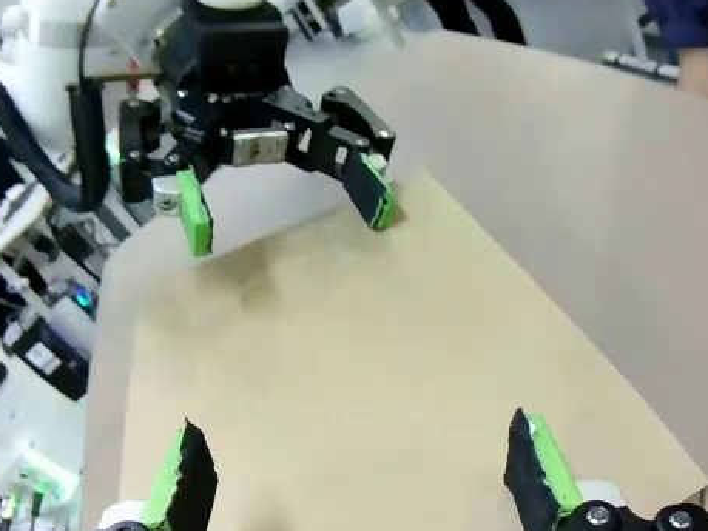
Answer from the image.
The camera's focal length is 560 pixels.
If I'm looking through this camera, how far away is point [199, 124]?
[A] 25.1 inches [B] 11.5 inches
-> B
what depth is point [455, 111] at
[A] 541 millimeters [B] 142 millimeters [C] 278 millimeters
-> A
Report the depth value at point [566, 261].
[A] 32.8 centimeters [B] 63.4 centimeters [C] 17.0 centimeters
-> A
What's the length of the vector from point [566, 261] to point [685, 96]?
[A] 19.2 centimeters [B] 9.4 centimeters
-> A
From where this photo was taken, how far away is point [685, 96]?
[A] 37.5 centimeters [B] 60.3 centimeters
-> A
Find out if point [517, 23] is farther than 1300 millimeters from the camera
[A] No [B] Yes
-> B
